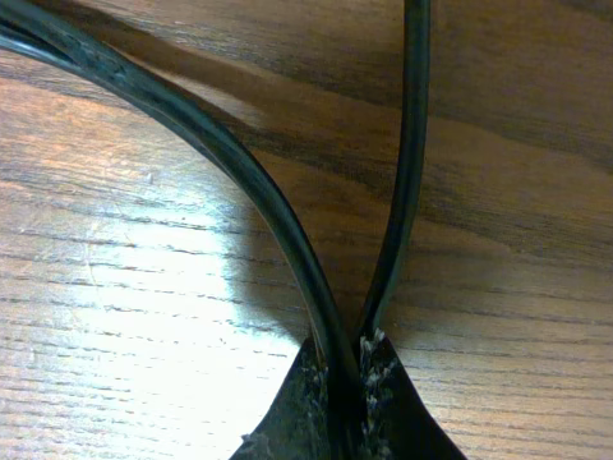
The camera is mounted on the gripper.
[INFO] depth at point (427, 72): 7.7 centimeters.
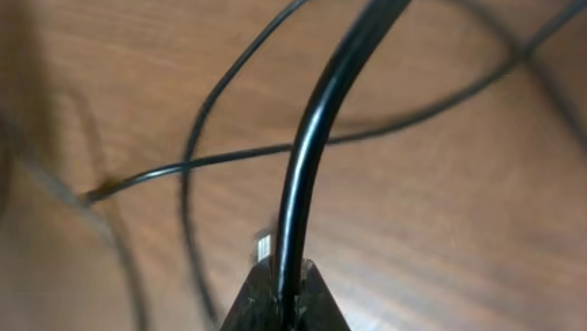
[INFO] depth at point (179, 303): 27.1 centimeters.
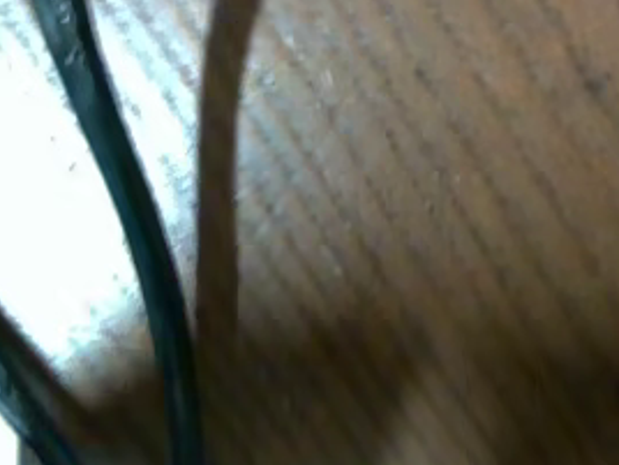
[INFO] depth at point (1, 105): 9.4 centimeters.
